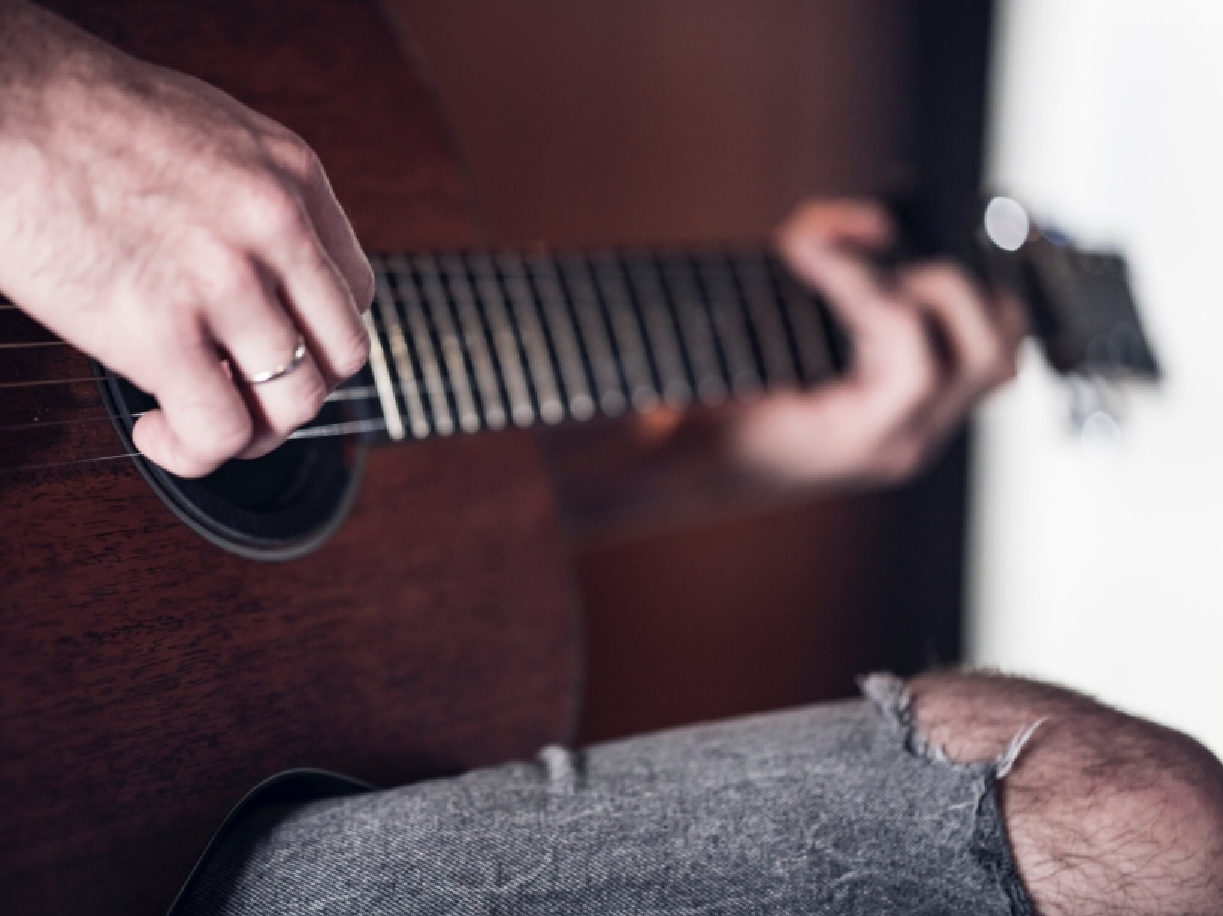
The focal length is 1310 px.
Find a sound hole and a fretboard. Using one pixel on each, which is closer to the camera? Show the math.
Sound hole: pixel (253, 489), depth ≈ 40.3 cm
Fretboard: pixel (582, 335), depth ≈ 56.7 cm
Compare the depths: 40.3 < 56.7
Closer to the camera: sound hole
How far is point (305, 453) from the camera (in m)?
0.430
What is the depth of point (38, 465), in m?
0.350
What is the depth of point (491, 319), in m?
0.513
